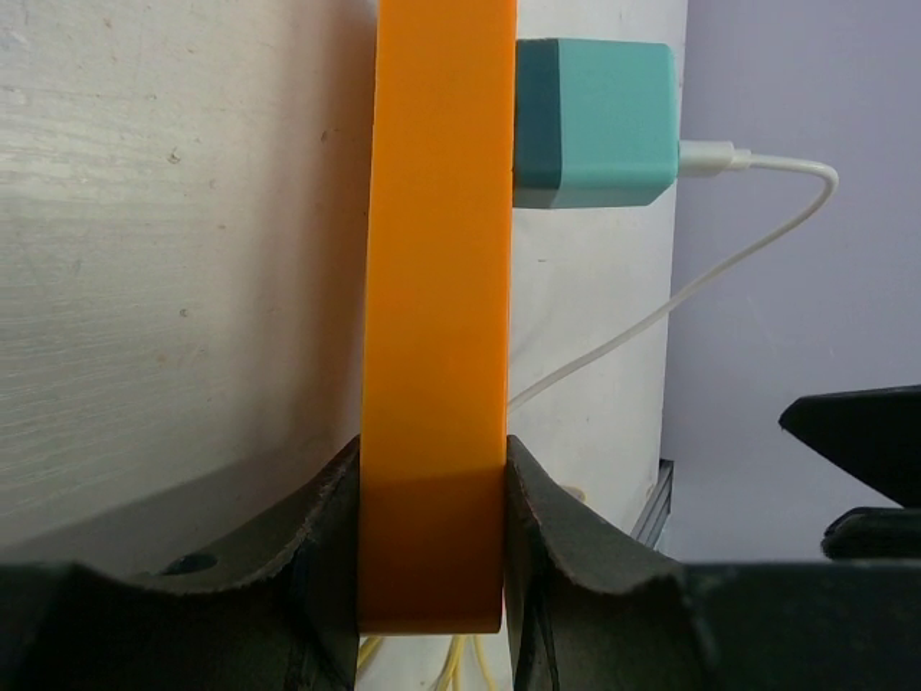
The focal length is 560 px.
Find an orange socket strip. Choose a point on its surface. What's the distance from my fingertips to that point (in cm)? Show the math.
Where the fingertips would meet: pixel (438, 443), depth: about 14.8 cm
Orange socket strip: pixel (439, 233), depth: about 12.0 cm
Ahead = object depth - fingertip depth = 12.0 - 14.8 = -2.8 cm
Right of the fingertips: about 0.2 cm
Down from the fingertips: about -4.9 cm
Distance = sqrt(ahead^2 + right^2 + down^2) = sqrt((-2.8)^2 + 0.2^2 + (-4.9)^2) = 5.6 cm
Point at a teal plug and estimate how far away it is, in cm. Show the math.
Location: (596, 101)
Edges: (596, 41), (596, 206)
Size in the image = 206 - 41 = 165 px
Real size: about 4.2 cm
Depth = focal length * real size / size in the image = 560 * 4.2 / 165 = 14.3 cm
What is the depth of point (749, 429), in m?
0.673
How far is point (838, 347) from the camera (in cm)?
61.6
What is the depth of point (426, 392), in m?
0.119
